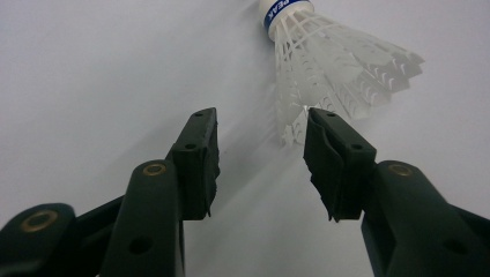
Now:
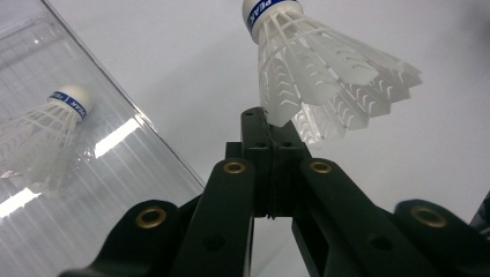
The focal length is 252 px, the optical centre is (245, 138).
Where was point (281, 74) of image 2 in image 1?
moved
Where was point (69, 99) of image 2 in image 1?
out of view
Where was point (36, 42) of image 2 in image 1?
out of view
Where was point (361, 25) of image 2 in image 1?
[401, 10]
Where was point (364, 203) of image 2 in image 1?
on the gripper
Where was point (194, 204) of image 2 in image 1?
on the gripper
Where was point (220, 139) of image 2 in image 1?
hidden
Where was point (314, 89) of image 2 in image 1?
moved
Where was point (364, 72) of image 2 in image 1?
moved
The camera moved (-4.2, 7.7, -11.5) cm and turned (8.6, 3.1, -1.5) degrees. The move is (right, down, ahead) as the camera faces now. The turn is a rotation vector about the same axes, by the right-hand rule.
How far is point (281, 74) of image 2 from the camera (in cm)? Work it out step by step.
Match in image 1: it moved, so can't triangulate
Depth: about 9.7 cm
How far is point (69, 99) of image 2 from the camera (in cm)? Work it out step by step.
Match in image 1: out of view, so can't triangulate
Depth: about 17.9 cm
